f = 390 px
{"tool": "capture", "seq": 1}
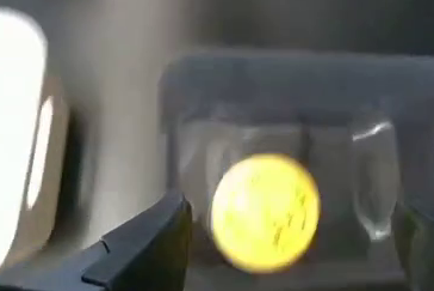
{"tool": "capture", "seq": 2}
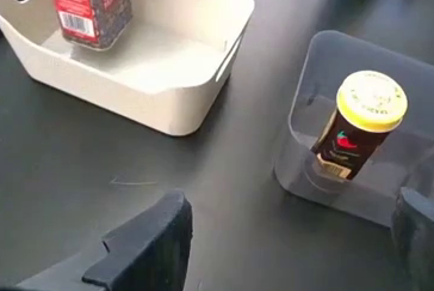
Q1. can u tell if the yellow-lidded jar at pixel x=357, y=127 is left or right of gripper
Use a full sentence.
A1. To reach the yellow-lidded jar at pixel x=357, y=127, the hand has to go right.

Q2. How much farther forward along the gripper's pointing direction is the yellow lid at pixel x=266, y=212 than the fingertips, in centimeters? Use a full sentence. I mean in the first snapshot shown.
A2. Along the tool axis, the yellow lid at pixel x=266, y=212 sits beyond the tool tip by 6.0 centimeters.

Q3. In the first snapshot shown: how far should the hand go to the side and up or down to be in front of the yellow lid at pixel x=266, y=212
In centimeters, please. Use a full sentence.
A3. The alignment correction needed for the yellow lid at pixel x=266, y=212 in the gripper's frame is 0.5 centimeters left and 3.5 centimeters down.

